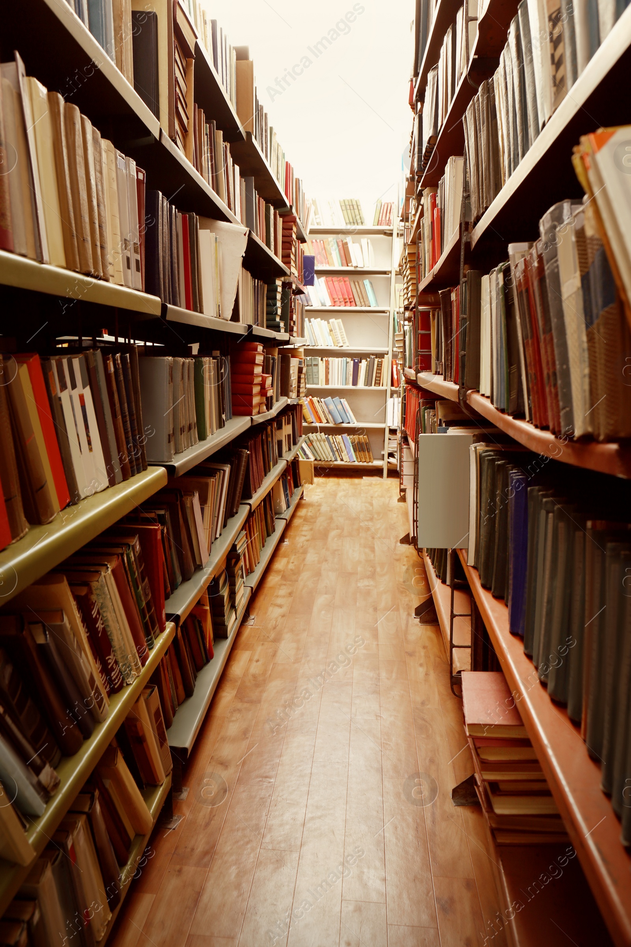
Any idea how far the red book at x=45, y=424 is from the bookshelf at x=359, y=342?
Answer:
approx. 3.814 meters
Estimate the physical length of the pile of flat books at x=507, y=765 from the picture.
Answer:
approx. 0.296 meters
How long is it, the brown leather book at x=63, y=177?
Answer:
approx. 0.229 meters
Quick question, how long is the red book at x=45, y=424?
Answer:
approx. 0.201 meters
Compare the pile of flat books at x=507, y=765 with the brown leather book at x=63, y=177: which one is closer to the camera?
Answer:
the brown leather book
